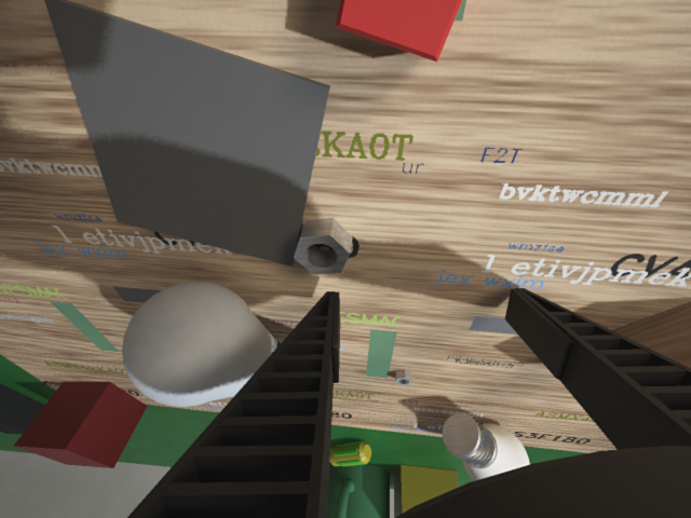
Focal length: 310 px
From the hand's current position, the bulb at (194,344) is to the left.
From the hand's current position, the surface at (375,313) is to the left.
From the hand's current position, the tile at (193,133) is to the left.
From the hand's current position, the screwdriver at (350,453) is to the left.
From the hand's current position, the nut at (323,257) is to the left.
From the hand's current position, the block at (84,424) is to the left.
